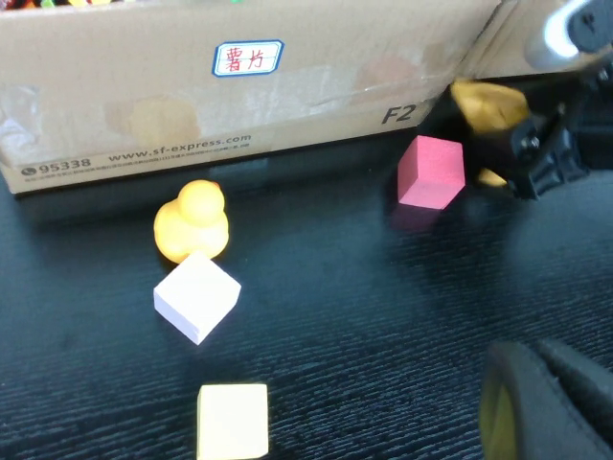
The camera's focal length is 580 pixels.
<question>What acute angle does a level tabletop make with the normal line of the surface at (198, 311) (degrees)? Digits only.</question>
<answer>86</answer>
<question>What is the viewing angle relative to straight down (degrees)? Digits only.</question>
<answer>31</answer>
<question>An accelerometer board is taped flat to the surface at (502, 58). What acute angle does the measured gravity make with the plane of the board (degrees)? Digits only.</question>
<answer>6</answer>
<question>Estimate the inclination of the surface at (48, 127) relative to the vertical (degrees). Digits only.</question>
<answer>4</answer>
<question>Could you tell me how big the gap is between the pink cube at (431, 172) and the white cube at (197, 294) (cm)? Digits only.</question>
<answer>15.4</answer>
